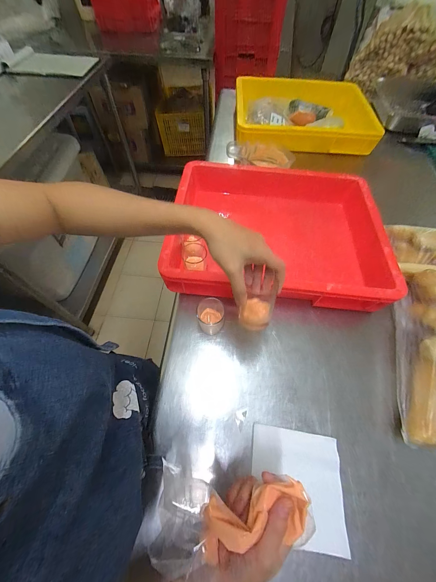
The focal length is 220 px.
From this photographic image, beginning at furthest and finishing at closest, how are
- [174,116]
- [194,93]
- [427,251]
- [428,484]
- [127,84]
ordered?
[194,93] > [174,116] > [127,84] > [427,251] > [428,484]

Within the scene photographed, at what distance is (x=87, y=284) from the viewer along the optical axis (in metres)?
1.23

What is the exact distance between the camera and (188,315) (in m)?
0.44

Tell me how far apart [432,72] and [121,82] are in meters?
2.35

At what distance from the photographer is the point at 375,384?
38.6 centimetres

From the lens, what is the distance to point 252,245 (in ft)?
0.83

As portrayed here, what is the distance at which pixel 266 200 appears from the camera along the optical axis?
600 millimetres

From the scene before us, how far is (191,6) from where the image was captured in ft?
4.35

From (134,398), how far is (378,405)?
38.3 cm

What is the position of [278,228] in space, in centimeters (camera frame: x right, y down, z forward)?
(15.5, -15.8, 56.6)

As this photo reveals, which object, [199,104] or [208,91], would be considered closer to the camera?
[208,91]

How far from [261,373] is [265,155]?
630 mm

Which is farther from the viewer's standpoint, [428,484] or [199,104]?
[199,104]

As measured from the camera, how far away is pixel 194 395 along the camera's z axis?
0.38 metres

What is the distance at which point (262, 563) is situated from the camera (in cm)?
19.2

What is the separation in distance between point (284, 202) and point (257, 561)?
0.64m

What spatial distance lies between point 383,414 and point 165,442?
353 millimetres

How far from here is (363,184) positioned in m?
0.55

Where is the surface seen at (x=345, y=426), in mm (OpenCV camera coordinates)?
(203, 216, 355)

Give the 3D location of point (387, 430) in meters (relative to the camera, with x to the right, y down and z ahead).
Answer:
(0.269, 0.221, 0.353)

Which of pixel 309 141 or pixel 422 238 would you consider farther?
pixel 309 141

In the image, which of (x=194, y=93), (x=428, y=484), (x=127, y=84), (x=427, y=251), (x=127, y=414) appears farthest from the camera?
(x=194, y=93)

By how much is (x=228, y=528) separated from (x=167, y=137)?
7.364ft
